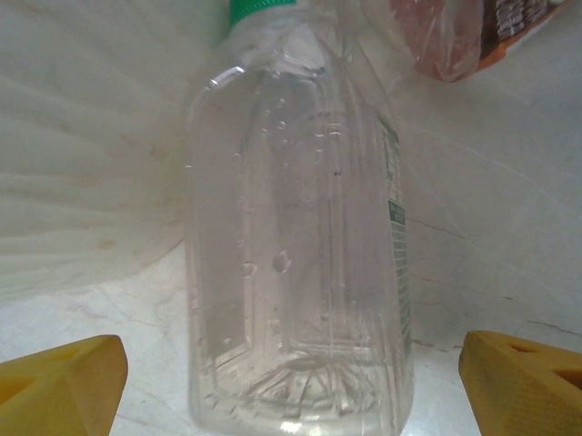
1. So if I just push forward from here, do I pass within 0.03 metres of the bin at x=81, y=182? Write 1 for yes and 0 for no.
0
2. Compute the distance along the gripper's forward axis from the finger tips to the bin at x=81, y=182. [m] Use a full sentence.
The fingertips would come level with the bin at x=81, y=182 after a forward move of 0.024 metres.
